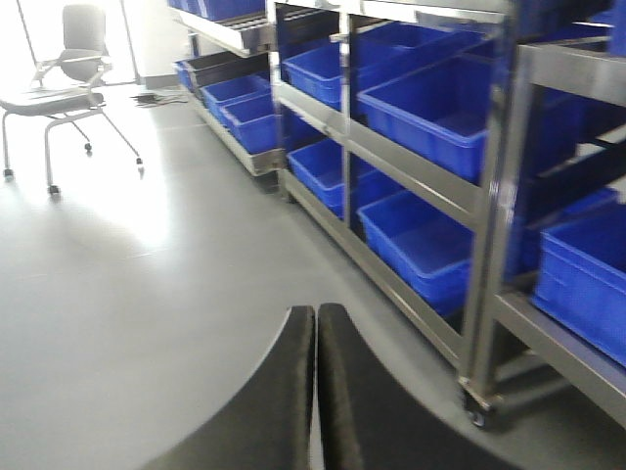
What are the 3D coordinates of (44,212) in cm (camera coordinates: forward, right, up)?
(232.6, -126.6, 3.7)

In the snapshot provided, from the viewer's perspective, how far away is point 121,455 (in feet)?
3.747

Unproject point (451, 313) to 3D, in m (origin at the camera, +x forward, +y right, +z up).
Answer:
(1.311, 0.377, -0.251)

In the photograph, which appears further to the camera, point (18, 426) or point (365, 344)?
point (18, 426)

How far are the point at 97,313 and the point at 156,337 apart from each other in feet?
0.882

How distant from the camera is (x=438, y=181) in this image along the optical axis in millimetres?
1145

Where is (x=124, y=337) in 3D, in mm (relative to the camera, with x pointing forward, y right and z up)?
(1516, -578, -362)

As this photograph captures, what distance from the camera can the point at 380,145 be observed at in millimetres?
1324

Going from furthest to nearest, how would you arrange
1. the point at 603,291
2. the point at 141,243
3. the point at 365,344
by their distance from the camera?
the point at 141,243 > the point at 603,291 > the point at 365,344

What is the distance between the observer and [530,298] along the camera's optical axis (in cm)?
102.0

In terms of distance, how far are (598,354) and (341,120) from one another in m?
0.939

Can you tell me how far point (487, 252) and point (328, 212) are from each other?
0.894 m

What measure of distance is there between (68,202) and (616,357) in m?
2.383

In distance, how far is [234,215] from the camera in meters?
2.200

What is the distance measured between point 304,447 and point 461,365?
1237 millimetres

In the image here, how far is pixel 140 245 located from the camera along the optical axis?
200.3 cm

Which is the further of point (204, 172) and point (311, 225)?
point (204, 172)

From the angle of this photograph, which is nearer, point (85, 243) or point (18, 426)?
point (18, 426)

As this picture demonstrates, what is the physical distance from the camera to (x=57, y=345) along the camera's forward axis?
58.93 inches

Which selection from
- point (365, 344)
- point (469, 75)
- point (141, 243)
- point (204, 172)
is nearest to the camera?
point (365, 344)

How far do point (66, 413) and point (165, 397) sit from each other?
25.1 cm

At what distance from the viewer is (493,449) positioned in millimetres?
1141

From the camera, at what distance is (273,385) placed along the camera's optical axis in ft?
0.272
